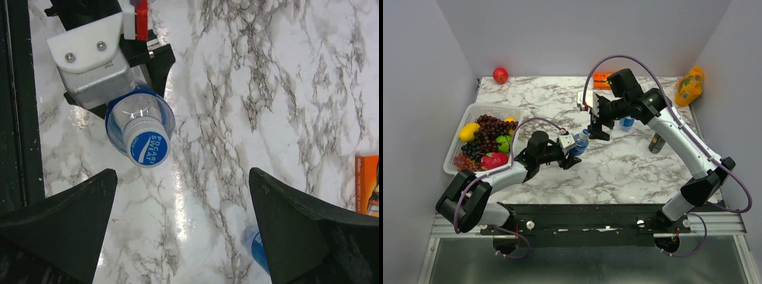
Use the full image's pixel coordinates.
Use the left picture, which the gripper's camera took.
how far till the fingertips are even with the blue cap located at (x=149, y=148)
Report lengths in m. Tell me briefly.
About 0.016 meters.
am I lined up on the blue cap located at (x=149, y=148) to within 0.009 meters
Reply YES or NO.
NO
